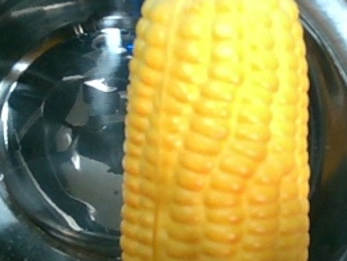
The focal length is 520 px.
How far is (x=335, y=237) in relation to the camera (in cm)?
20.7

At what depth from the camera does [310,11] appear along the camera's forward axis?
16.9 centimetres

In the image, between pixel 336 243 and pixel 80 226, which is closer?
pixel 336 243

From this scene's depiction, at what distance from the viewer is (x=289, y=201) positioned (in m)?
0.110

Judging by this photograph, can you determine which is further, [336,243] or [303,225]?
[336,243]

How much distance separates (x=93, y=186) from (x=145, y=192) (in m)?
0.165

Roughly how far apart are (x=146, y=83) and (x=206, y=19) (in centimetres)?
1.9

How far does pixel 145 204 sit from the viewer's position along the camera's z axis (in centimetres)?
11.4

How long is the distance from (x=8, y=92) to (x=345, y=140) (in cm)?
15.3

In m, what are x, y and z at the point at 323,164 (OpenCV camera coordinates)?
(0.062, 0.014, 0.205)

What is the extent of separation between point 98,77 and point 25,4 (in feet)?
0.177

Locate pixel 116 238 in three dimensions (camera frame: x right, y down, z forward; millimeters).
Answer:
(-28, 55, 268)

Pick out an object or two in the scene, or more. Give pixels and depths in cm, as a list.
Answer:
- corn (214, 144): 10.6 cm

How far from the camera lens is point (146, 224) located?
114 millimetres

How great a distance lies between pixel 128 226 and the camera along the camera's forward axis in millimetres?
119

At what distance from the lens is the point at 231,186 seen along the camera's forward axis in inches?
4.19

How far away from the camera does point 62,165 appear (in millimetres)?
271
